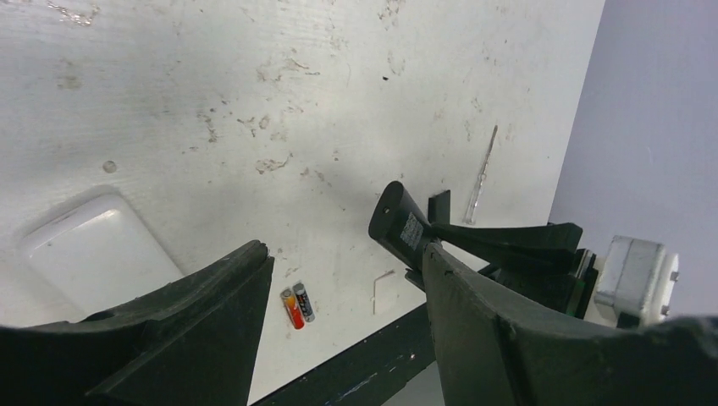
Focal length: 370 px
Question: The spot at pixel 134,112 further away than the spot at pixel 284,285? Answer yes or no.
Answer: No

Question: The spot at pixel 309,231 further away than the spot at pixel 602,216? Answer yes or no.
Answer: No

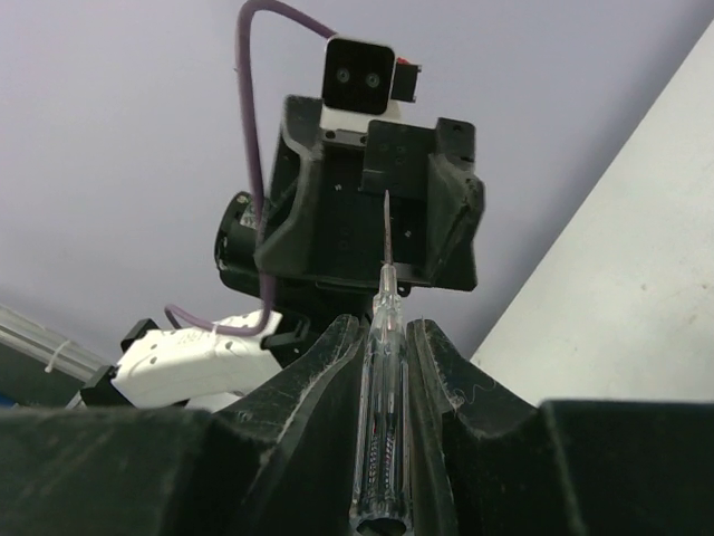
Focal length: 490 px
Question: The spot at pixel 588,324 further away than the spot at pixel 115,32? Answer yes or no.
Answer: No

Question: The spot at pixel 606,80 further away than the spot at pixel 74,466? Answer yes or no.
Answer: Yes

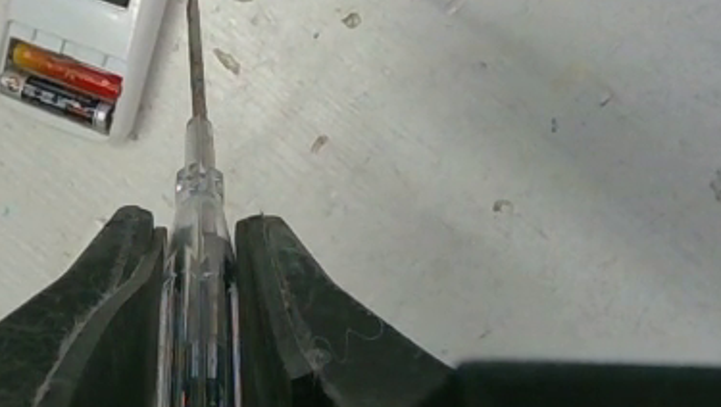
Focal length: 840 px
Question: The spot at pixel 268,323 further away than the spot at pixel 0,381? Answer yes or no.
Answer: Yes

Question: The spot at pixel 120,167 further away than the spot at pixel 397,375? Answer yes or no.
Answer: Yes

